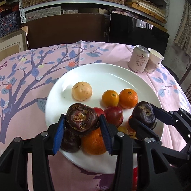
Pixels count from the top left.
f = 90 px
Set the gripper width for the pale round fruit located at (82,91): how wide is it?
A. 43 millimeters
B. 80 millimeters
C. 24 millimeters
A
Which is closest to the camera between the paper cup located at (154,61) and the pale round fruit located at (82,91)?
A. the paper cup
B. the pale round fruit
B
